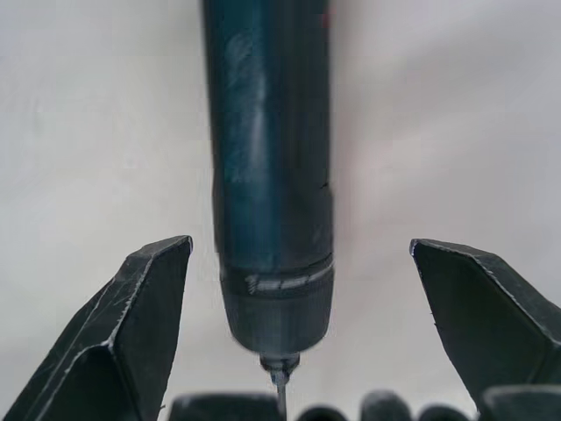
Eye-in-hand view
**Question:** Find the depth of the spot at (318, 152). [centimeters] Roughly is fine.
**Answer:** I'd say 9 centimeters.

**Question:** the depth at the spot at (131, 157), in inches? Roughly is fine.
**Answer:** Roughly 5 inches.

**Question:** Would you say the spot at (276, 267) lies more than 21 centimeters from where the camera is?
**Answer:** No.

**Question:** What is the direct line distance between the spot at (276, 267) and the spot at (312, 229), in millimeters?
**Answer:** Best guess: 15 millimeters.

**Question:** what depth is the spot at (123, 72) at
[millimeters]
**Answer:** About 106 millimeters.

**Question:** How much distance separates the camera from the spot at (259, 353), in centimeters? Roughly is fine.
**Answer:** It's roughly 10 centimeters from the lens.

